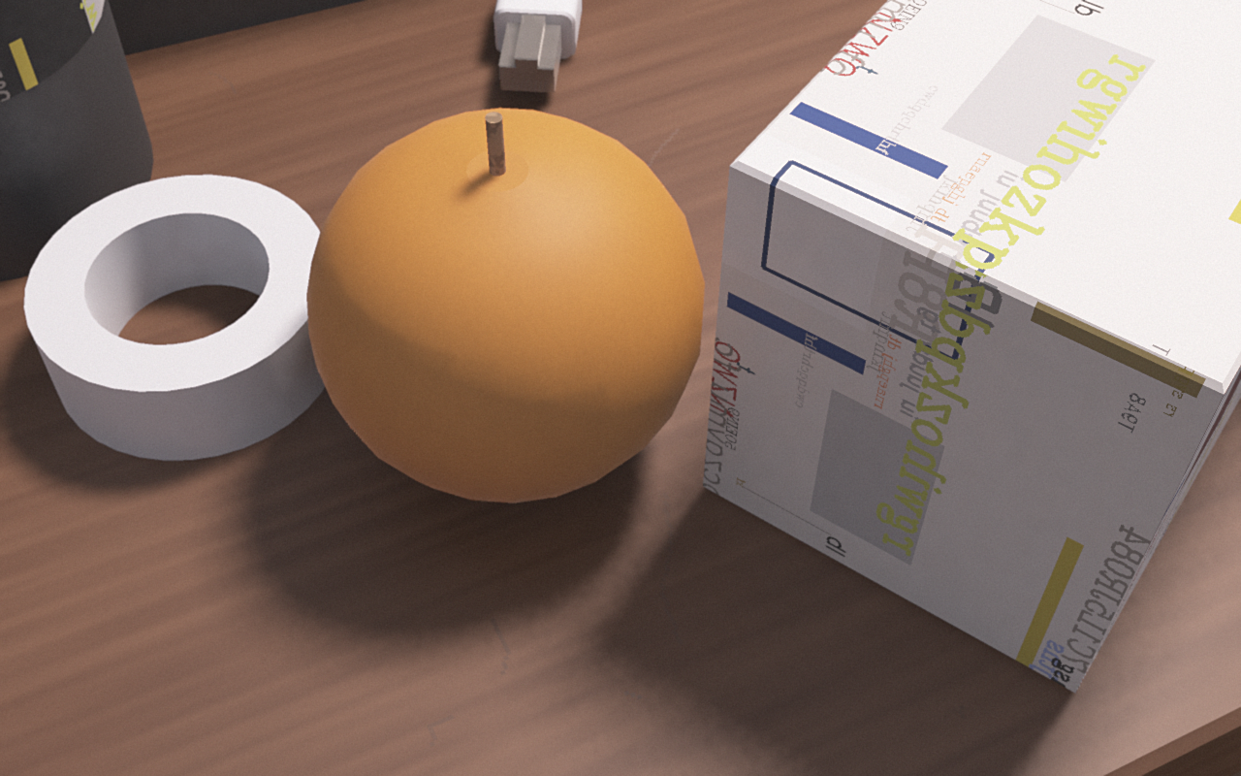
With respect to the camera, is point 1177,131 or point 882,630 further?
point 882,630

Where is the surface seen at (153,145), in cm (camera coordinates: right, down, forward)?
(-9.7, -5.0, 31.5)

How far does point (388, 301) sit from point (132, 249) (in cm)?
8.0

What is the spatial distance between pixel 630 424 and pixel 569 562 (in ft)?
0.105

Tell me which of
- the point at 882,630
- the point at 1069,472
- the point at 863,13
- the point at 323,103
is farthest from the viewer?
the point at 863,13

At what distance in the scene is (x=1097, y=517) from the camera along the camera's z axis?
206 millimetres

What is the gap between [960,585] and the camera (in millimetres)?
235

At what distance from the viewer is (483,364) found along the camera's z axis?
21.7cm

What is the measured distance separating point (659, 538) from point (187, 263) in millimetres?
105

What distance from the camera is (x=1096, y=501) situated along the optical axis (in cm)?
20.4

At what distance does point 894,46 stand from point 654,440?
0.273 ft

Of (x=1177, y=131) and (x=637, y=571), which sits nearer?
(x=1177, y=131)

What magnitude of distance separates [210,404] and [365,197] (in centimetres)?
5.1

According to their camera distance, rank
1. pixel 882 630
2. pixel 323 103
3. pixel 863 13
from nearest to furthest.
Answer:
1. pixel 882 630
2. pixel 323 103
3. pixel 863 13

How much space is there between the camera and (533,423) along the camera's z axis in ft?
0.729

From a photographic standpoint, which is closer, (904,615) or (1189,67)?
(1189,67)

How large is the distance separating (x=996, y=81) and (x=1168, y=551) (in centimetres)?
9.0

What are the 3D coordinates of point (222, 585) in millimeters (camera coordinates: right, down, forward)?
(-65, 32, 248)

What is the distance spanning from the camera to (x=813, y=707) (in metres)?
0.235

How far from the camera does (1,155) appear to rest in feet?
0.886

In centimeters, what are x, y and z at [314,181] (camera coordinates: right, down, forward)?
(-6.2, -4.2, 30.9)

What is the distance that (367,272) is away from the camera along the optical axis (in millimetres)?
222

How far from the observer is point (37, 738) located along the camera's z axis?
23.0 cm
